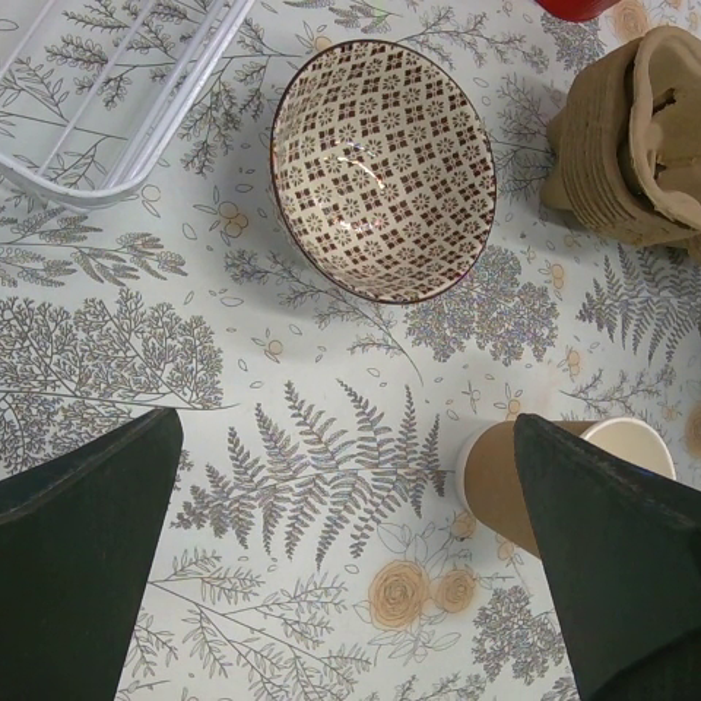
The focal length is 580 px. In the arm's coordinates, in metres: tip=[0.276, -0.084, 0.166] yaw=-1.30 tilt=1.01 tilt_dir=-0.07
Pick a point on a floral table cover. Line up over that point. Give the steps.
Floral table cover: at (324, 570)
Going straight down, the gripper lands at: (206, 403)
Error right in the image ≈ 0.065 m
Error up in the image ≈ -0.091 m
Image right, in the arm's axes = (cos(yaw), sin(yaw)) = (cos(-1.30), sin(-1.30)) = (0.267, -0.964)
Image up, in the arm's axes = (-sin(yaw), cos(yaw)) = (0.964, 0.267)
Move = error right × image right + error up × image up = 0.065 × (0.267, -0.964) + (-0.091) × (0.964, 0.267) = (-0.070, -0.087) m
Goal = tip + move = (0.276, -0.084) + (-0.070, -0.087) = (0.206, -0.171) m
Distance to move = √((-0.070)² + (-0.087)²) = 0.112 m
Lined up to begin with (within 0.02 m)? 0.112 ≥ 0.02, so no
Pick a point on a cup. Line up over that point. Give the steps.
Cup: at (487, 470)
Going straight down, the gripper lands at: (206, 403)
Error right in the image ≈ 0.144 m
Error up in the image ≈ -0.037 m
Image right, in the arm's axes = (cos(yaw), sin(yaw)) = (cos(-1.30), sin(-1.30)) = (0.267, -0.964)
Image up, in the arm's axes = (-sin(yaw), cos(yaw)) = (0.964, 0.267)
Move = error right × image right + error up × image up = 0.144 × (0.267, -0.964) + (-0.037) × (0.964, 0.267) = (0.003, -0.149) m
Goal = tip + move = (0.276, -0.084) + (0.003, -0.149) = (0.279, -0.233) m
Distance to move = √(0.003² + (-0.149)²) = 0.149 m
Lined up to begin with (within 0.02 m)? 0.149 ≥ 0.02, so no
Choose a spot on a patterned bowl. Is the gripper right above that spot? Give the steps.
Patterned bowl: at (383, 171)
Going straight down, the gripper lands at: (206, 403)
Error right in the image ≈ 0.087 m
Error up in the image ≈ 0.123 m
Image right, in the arm's axes = (cos(yaw), sin(yaw)) = (cos(-1.30), sin(-1.30)) = (0.267, -0.964)
Image up, in the arm's axes = (-sin(yaw), cos(yaw)) = (0.964, 0.267)
Move = error right × image right + error up × image up = 0.087 × (0.267, -0.964) + 0.123 × (0.964, 0.267) = (0.142, -0.051) m
Goal = tip + move = (0.276, -0.084) + (0.142, -0.051) = (0.418, -0.135) m
Distance to move = √(0.142² + (-0.051)²) = 0.151 m
Lined up (within 0.02 m)? 0.151 ≥ 0.02, so no
